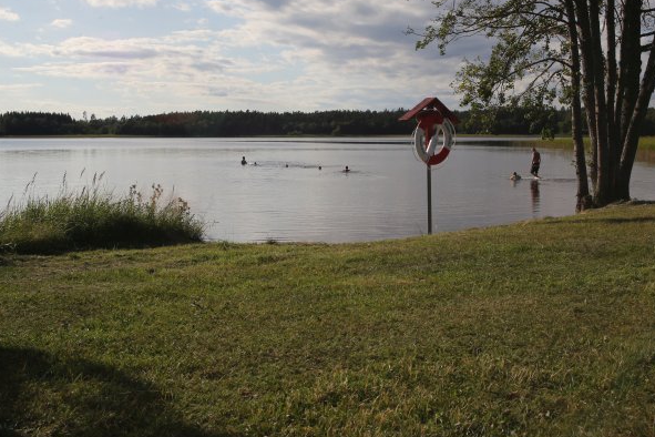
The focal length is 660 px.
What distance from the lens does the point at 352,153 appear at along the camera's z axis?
6259cm

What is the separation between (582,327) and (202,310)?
308 centimetres

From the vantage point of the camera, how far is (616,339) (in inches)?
181

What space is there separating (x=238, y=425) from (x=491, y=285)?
377cm

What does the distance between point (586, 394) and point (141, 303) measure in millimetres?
3835

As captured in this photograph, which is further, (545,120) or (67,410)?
(545,120)

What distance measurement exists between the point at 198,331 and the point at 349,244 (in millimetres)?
5727

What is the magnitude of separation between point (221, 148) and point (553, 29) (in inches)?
2566

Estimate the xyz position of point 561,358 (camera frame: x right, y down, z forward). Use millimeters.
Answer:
(1513, 905, 4297)

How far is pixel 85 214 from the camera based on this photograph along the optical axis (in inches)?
456

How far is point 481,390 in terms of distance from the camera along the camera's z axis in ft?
12.6

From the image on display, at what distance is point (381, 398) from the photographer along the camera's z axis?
373 cm

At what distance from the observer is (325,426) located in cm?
342

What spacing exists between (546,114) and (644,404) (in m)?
13.0

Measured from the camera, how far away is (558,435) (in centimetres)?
332

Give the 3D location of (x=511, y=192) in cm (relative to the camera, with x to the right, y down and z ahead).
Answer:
(672, -95, 2401)

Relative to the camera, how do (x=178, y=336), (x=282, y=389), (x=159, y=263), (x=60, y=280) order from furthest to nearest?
(x=159, y=263), (x=60, y=280), (x=178, y=336), (x=282, y=389)

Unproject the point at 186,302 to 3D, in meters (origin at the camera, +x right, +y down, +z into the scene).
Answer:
(-1.27, 0.75, 6.01)

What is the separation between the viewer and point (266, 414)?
3.55 m

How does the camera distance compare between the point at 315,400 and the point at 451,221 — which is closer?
the point at 315,400

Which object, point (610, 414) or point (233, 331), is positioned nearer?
point (610, 414)

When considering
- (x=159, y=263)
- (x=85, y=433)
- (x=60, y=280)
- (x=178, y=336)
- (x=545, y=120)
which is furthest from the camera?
(x=545, y=120)

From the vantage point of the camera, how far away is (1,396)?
11.9ft
